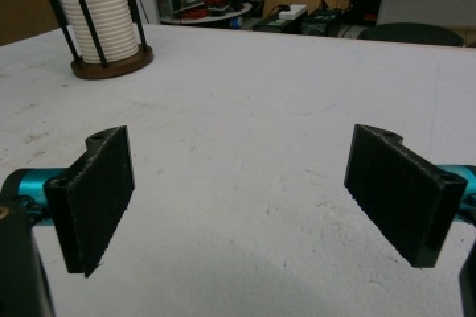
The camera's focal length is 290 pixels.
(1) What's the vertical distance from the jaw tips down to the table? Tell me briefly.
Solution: The tips are 0.05 m up.
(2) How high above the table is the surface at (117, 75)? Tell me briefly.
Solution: Its height is 0.00 m.
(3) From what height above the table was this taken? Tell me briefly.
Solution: The camera is at 0.13 m.
